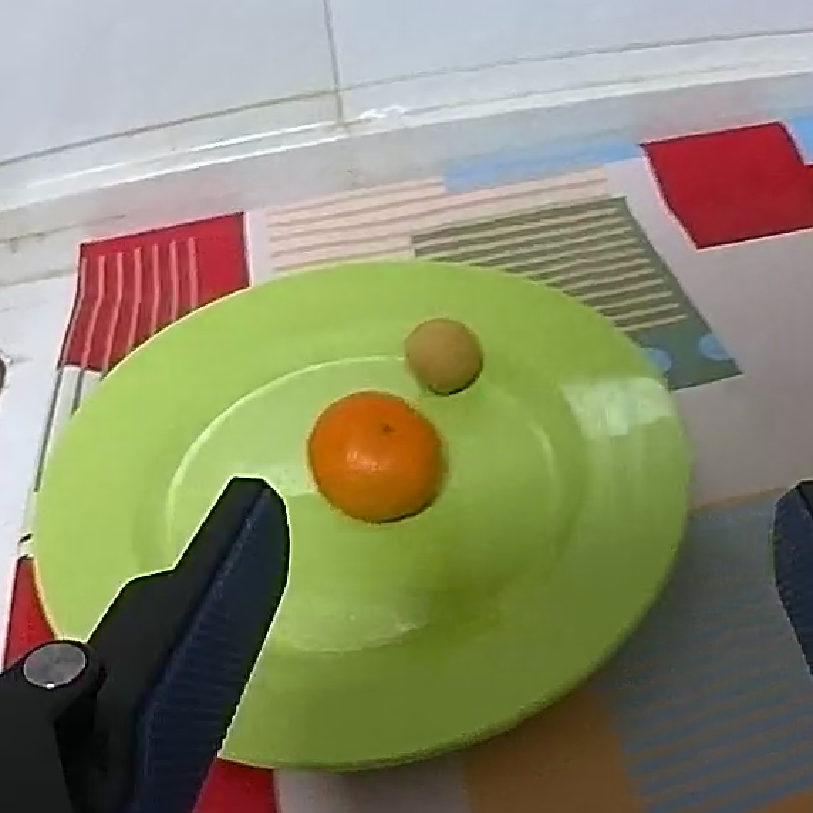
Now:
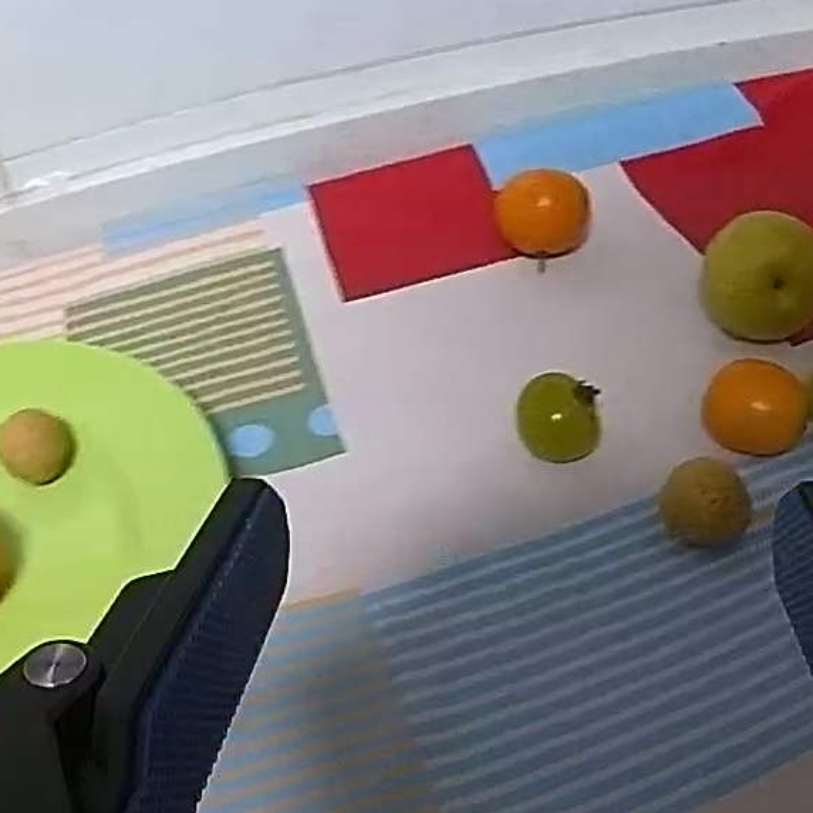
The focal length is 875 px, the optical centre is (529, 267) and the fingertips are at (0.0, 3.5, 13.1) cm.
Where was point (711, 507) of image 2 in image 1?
out of view
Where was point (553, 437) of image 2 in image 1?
out of view
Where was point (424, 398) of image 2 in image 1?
[794, 332]
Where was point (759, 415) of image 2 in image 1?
out of view
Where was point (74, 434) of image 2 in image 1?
[481, 346]
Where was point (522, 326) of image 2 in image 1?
out of view
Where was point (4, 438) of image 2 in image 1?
[415, 345]
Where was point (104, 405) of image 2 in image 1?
[510, 320]
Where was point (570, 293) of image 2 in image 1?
out of view
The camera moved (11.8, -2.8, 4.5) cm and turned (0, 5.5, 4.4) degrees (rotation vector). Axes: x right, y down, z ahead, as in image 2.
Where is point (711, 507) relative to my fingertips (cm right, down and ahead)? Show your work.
In image 1: out of view, so can't triangulate
Depth ≈ 24.6 cm
Right of the camera ≈ 5.3 cm
Down from the camera ≈ 7.1 cm
Offset = (right, down, depth) - fingertips = (5.3, 7.1, 24.6) - (0.0, 3.5, 13.1) = (5.3, 3.6, 11.5) cm
Would the fingertips close on that exact spot? no
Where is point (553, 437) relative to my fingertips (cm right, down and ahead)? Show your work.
In image 1: out of view, so can't triangulate
Depth ≈ 28.0 cm
Right of the camera = (x - centre x) × depth / focal length = (553 - 529) × 28.0 / 875 = 0.8 cm
Down from the camera = (y - centre y) × depth / focal length = (437 - 267) × 28.0 / 875 = 5.4 cm
Offset = (right, down, depth) - fingertips = (0.8, 5.4, 28.0) - (0.0, 3.5, 13.1) = (0.8, 1.9, 14.9) cm
Would the fingertips close on that exact spot? no
